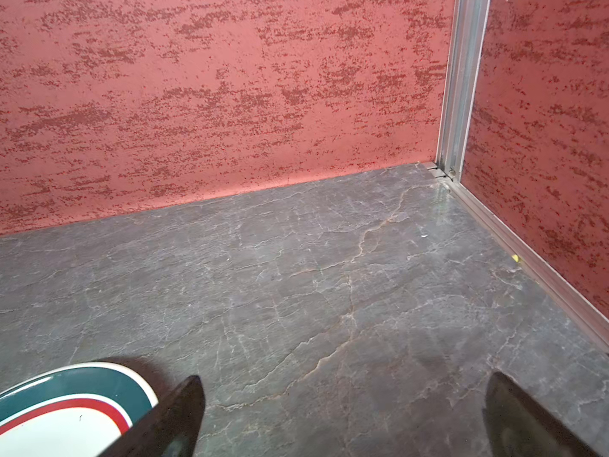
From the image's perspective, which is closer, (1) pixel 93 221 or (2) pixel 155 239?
(2) pixel 155 239

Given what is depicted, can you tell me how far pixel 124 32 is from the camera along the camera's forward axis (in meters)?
0.364

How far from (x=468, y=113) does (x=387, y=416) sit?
0.417 metres

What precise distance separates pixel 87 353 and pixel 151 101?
291 millimetres

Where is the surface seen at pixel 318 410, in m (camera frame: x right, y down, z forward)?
(0.010, 0.117, 0.196)

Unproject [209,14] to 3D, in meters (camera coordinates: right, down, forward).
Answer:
(-0.110, -0.239, 0.359)

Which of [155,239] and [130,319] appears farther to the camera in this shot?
[155,239]

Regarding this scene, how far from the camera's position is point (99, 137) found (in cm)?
42.8

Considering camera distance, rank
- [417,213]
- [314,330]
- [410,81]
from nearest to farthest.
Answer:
[314,330] < [417,213] < [410,81]

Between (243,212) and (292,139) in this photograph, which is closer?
(243,212)

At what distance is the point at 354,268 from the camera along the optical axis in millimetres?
293

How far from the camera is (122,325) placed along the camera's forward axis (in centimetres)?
28.9

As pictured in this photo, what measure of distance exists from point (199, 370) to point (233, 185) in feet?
0.988

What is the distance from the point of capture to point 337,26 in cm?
37.4

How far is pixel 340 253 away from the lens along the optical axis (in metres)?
0.314

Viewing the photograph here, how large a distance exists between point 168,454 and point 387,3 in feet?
1.508

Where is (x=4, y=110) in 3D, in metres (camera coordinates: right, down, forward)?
(-0.366, -0.136, 0.403)

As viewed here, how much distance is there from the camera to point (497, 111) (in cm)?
35.9

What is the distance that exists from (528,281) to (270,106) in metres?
0.374

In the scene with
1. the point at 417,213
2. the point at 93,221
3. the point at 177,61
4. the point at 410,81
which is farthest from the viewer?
the point at 93,221

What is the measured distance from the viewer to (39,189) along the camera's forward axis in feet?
1.519

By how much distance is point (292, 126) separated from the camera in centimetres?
43.9

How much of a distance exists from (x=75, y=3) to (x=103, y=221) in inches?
9.65
